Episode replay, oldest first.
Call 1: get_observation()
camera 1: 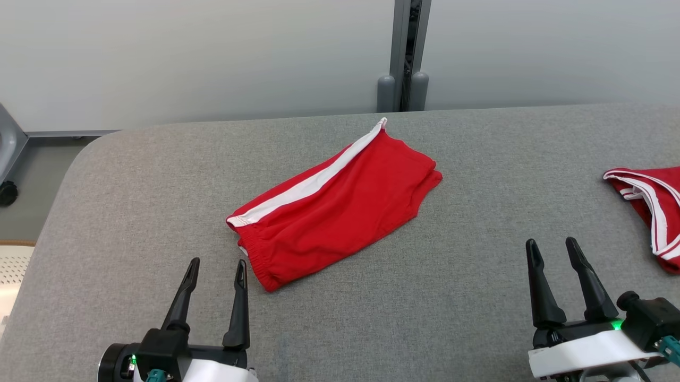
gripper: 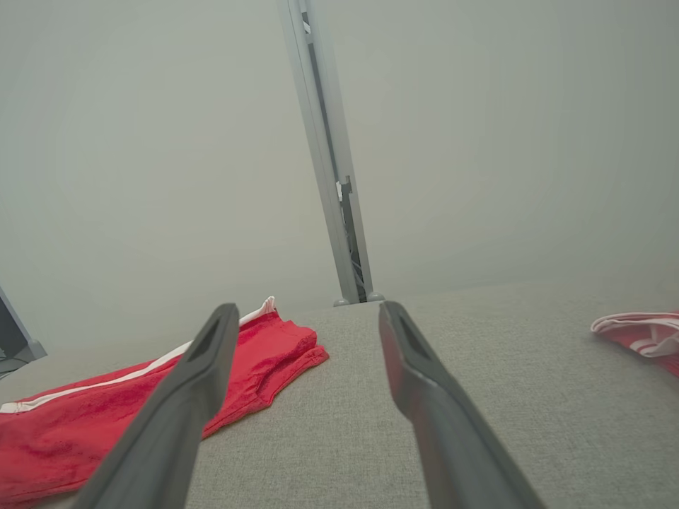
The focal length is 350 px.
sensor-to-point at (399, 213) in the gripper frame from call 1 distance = 676 millimetres.
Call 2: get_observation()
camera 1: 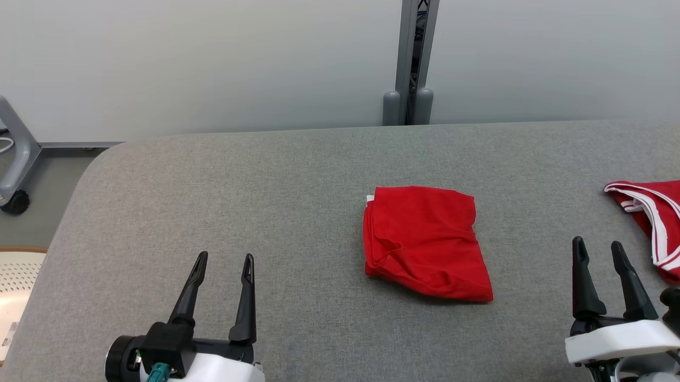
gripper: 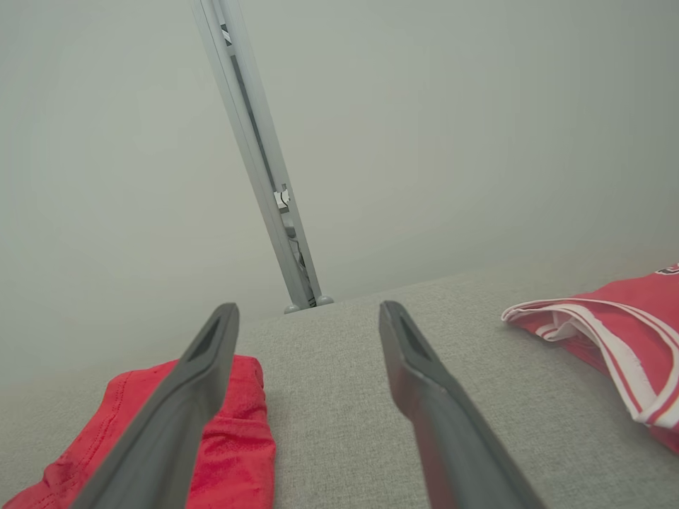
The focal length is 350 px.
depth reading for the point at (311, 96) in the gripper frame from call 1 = 615 millimetres.
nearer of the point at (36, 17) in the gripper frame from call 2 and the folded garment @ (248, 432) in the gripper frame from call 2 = The folded garment @ (248, 432) in the gripper frame from call 2.
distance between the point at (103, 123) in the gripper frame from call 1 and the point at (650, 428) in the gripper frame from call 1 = 858 millimetres.
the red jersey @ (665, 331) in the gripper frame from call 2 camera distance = 242 millimetres.
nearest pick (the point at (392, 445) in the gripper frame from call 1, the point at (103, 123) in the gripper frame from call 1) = The point at (392, 445) in the gripper frame from call 1.
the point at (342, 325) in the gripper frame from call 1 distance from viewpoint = 412 millimetres.
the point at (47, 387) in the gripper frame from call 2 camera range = 451 millimetres.
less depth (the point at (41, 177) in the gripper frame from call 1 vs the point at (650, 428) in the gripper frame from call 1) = The point at (650, 428) in the gripper frame from call 1.
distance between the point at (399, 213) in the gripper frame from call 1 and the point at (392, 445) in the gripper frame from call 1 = 488 millimetres.
